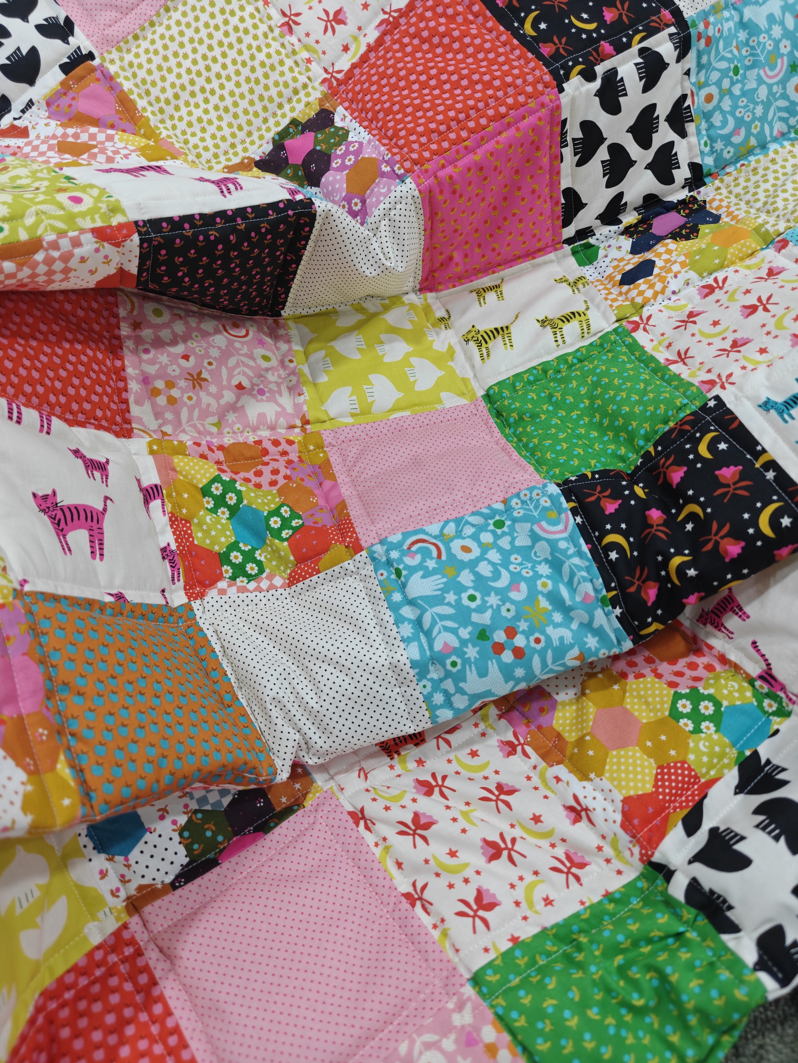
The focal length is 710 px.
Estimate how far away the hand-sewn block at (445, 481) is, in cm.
51.5
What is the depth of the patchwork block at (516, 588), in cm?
44.7
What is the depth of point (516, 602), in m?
0.429
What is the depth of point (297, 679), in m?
0.441
